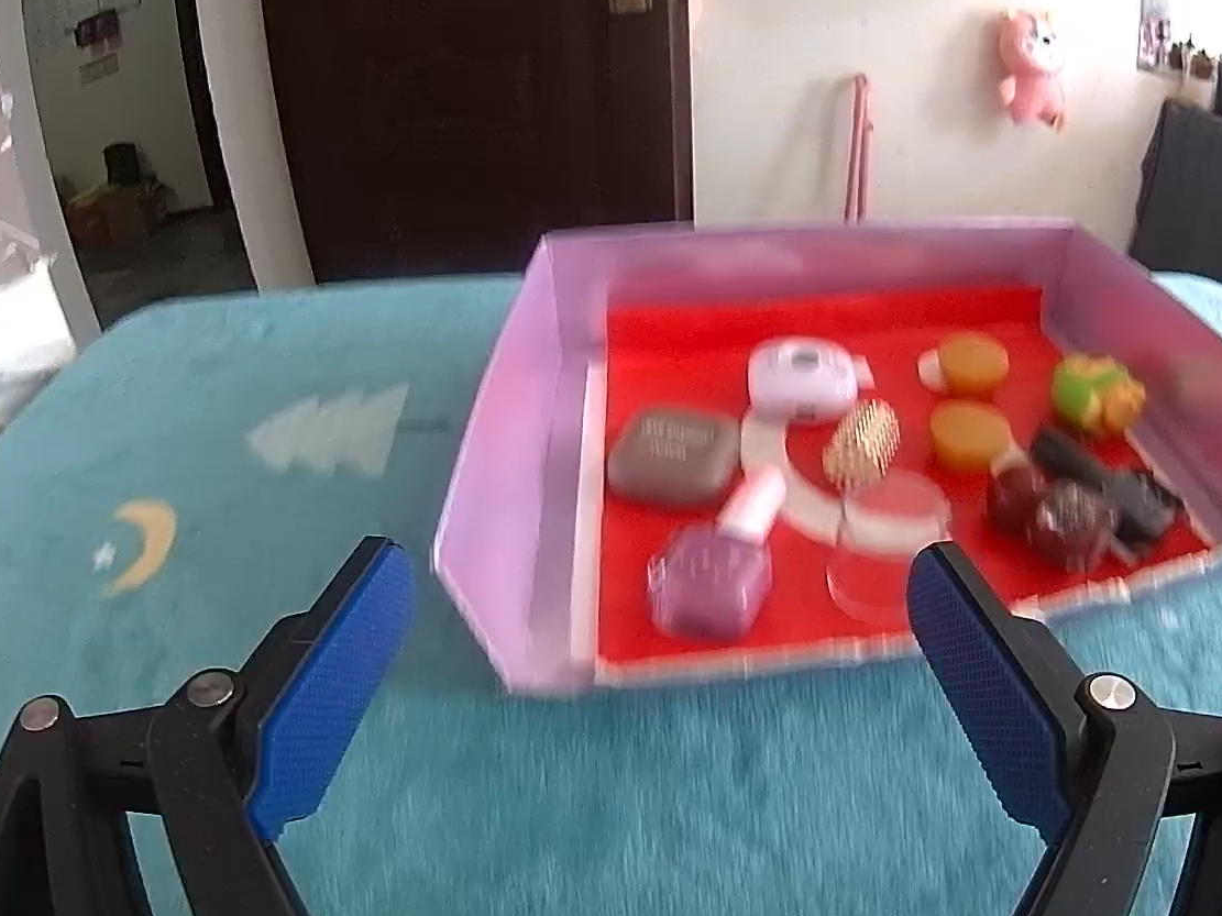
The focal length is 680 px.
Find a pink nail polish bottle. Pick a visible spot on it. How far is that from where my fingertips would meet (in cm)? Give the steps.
Where the fingertips would meet: at (654, 538), depth ~ 13.1 cm
Pink nail polish bottle: at (714, 571), depth ~ 20.7 cm
Forward = object depth - fingertip depth = 20.7 - 13.1 = 7.6 cm
Right of the fingertips ~ 1.9 cm
Down from the fingertips ~ 3.2 cm
Straight-line distance = sqrt(forward**2 + right**2 + down**2) = sqrt(7.6**2 + 1.9**2 + 3.2**2) = 8.5 cm
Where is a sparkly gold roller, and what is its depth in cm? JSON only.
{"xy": [860, 451], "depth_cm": 25.7}
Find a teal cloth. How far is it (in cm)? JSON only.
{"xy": [769, 879], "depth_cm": 13.9}
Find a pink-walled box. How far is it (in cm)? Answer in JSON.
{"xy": [1214, 431], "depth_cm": 23.0}
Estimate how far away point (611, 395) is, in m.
0.333
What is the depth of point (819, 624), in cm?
21.1
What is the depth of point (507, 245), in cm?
112.2
